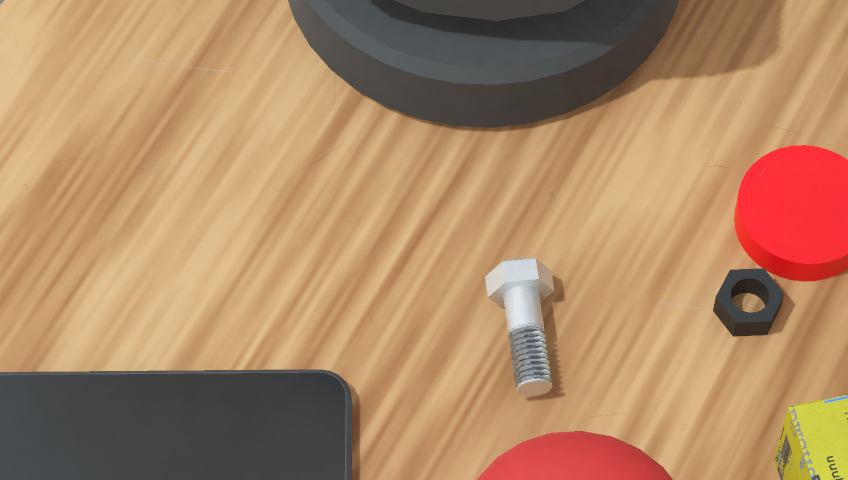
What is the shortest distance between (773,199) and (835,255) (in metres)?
0.028

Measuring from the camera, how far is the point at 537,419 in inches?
32.51

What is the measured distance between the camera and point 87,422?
817 mm

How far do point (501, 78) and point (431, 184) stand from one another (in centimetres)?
4.5

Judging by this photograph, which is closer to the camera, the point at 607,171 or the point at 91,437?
the point at 91,437

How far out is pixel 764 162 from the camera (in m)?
0.857

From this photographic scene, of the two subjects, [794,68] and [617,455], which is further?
[794,68]

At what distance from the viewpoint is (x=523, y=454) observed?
0.756 meters

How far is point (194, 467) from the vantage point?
2.655 ft

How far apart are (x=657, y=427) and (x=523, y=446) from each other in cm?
7.7

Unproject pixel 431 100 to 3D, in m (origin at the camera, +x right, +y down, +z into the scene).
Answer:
(0.002, -0.046, 0.863)

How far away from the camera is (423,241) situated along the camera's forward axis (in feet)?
2.812

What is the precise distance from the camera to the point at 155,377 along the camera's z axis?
32.46 inches

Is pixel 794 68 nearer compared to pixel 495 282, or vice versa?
pixel 495 282

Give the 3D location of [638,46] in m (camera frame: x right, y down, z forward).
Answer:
(0.072, -0.065, 0.871)

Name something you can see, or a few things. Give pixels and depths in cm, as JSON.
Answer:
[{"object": "bolt", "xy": [524, 319], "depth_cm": 82.6}]

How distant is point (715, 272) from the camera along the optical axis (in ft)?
2.792

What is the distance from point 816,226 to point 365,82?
158mm
